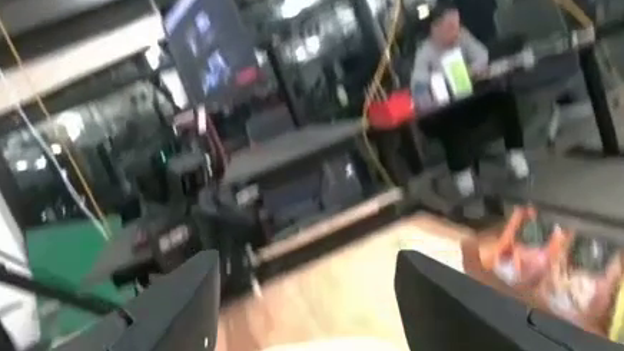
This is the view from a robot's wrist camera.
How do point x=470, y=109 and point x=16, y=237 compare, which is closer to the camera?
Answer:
point x=470, y=109
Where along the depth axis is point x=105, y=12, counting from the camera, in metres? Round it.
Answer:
3.2m
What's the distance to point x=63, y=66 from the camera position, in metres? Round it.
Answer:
3.2m
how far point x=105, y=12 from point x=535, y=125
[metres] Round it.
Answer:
3.0m
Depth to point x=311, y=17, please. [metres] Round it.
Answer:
3.6m
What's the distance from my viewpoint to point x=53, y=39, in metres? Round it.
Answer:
3.2m
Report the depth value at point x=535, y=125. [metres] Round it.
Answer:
3.2m
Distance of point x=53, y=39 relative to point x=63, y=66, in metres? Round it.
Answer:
0.2m
